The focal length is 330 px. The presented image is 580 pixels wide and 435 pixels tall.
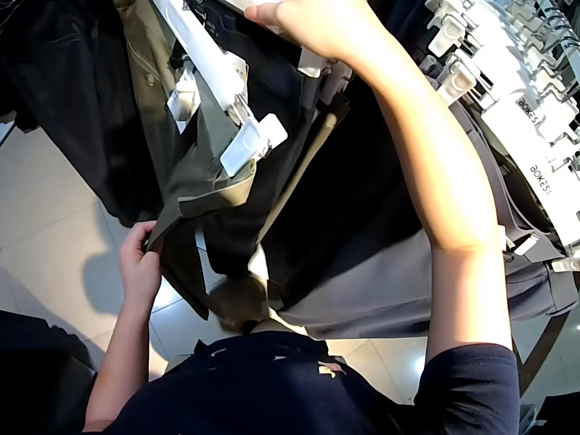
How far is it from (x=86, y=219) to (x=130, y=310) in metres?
1.186

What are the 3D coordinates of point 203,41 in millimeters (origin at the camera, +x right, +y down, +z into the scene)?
(-68, -148, 243)

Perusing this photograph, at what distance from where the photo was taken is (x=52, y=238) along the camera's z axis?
4.131 ft

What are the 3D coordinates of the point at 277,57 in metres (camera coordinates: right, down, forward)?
(-0.006, -0.141, 0.271)

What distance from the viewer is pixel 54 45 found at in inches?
15.68

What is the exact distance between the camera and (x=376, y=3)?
0.502 metres

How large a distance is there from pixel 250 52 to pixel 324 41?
11.0cm

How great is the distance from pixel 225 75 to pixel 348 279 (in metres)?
0.506

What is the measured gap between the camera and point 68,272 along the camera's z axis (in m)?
1.239

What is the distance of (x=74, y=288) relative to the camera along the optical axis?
1.235 metres

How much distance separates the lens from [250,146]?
24.6cm

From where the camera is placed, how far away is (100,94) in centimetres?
51.7

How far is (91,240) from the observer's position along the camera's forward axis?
129.5cm

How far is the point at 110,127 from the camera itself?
64.1 centimetres

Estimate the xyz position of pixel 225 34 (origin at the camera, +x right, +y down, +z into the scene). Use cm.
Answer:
(-5.6, -18.0, 28.6)

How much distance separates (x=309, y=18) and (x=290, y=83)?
78mm
